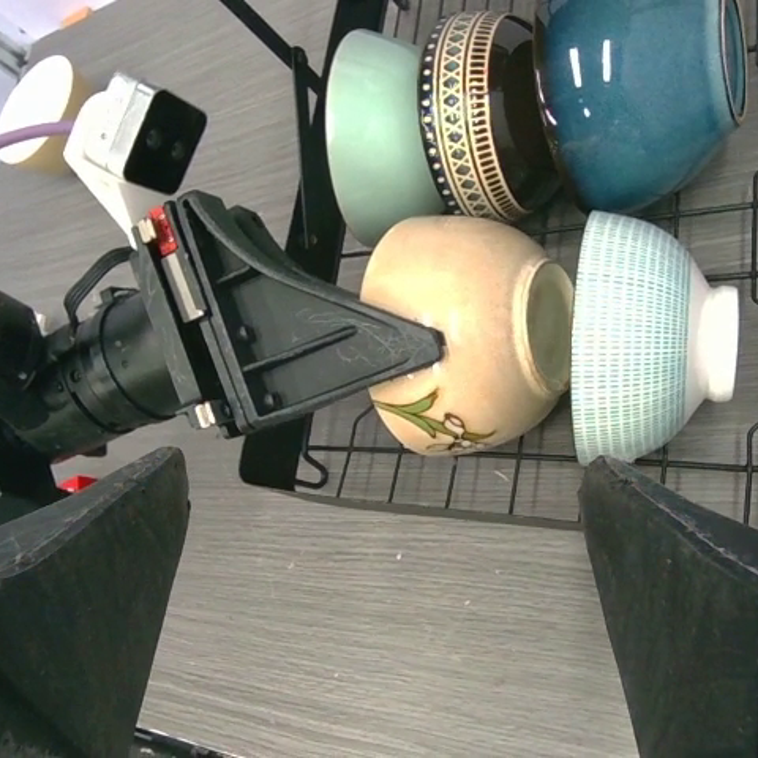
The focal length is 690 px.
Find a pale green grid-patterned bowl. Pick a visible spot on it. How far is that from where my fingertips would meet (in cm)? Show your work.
Where the fingertips would meet: at (382, 470), depth ≈ 14.9 cm
Pale green grid-patterned bowl: at (652, 316), depth ≈ 25.0 cm
Ahead = object depth - fingertip depth = 25.0 - 14.9 = 10.1 cm
Right of the fingertips ≈ 9.7 cm
Down from the fingertips ≈ -4.4 cm
Distance = √(ahead² + right² + down²) = √(10.1² + 9.7² + (-4.4)²) = 14.7 cm
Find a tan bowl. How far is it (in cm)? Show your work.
Location: (461, 275)
Edge pixels: (467, 217), (467, 450)
Size in pixels = 450 - 217 = 233 px
Actual size ≈ 10.3 cm
Depth = focal length · actual size / size in pixels = 690 · 10.3 / 233 = 30.5 cm
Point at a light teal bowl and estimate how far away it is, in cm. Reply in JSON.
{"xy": [373, 141], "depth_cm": 34.3}
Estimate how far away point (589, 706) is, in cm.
32.4
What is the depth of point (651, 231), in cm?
26.7
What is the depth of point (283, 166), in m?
0.54
